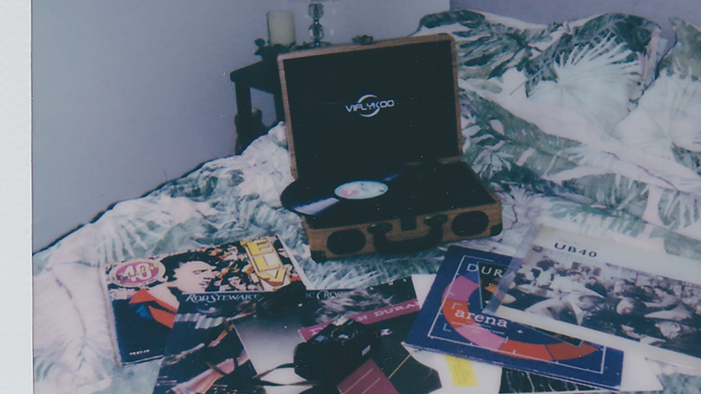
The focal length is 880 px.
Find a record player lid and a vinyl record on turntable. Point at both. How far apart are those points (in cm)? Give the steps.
Record player lid: pixel (371, 106), depth ≈ 165.7 cm
Vinyl record on turntable: pixel (335, 194), depth ≈ 158.4 cm
Gap across the image ≈ 18.3 cm
Depth gap = 165.7 - 158.4 = 7.3 cm
Total distance = √(gap across the image² + depth gap²) = √(18.3² + 7.3²) = 19.7 cm
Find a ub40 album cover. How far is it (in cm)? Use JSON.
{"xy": [613, 295], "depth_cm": 141.5}
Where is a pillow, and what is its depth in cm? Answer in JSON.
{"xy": [553, 61], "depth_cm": 173.2}
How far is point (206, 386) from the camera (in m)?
1.266
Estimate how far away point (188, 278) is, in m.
1.464
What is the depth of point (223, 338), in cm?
133.5
